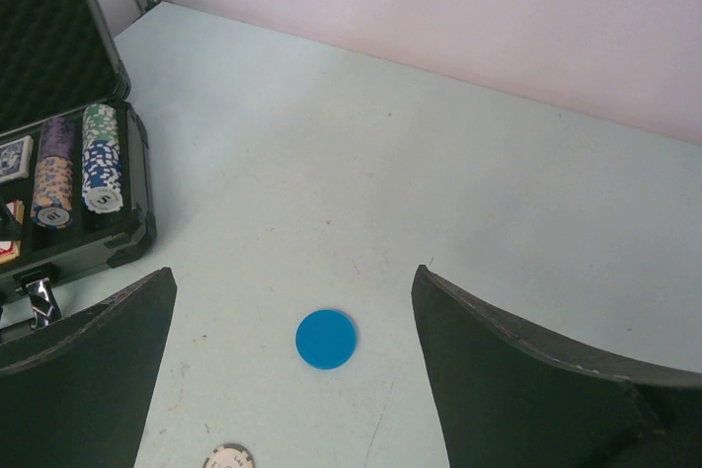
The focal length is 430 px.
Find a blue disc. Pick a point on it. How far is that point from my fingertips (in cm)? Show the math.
Where the fingertips would meet: pixel (291, 279), depth ≈ 14.9 cm
Blue disc: pixel (325, 337), depth ≈ 35.6 cm
Forward = object depth - fingertip depth = 35.6 - 14.9 = 20.7 cm
Right of the fingertips ≈ 2.6 cm
Down from the fingertips ≈ 7.2 cm
Straight-line distance = √(forward² + right² + down²) = √(20.7² + 2.6² + 7.2²) = 22.1 cm
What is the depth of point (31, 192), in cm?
44.7
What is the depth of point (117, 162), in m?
0.44
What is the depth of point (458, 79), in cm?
50.7
